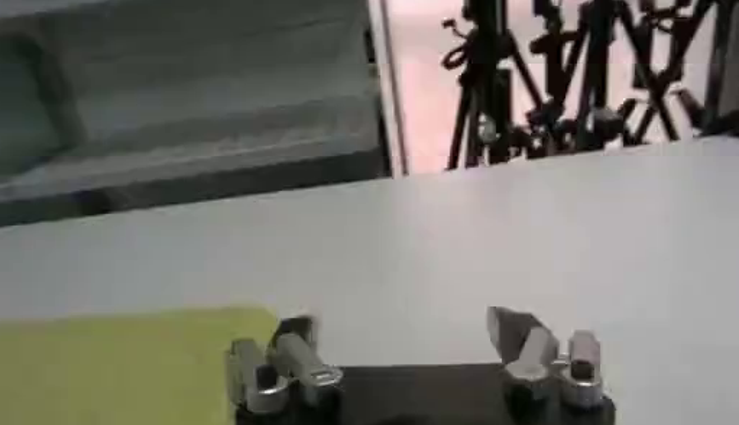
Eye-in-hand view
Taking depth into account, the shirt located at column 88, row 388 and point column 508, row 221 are 33.8 cm apart.
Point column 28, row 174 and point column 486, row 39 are 113.2 cm apart.
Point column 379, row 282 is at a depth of 36.6 cm.
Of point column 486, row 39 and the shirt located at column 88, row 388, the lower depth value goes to the shirt located at column 88, row 388.
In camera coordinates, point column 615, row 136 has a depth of 111.6 cm.
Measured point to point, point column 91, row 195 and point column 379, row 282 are 135.7 cm apart.
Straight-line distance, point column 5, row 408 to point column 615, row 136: 118.9 cm.
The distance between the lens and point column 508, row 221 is 42.0 cm.
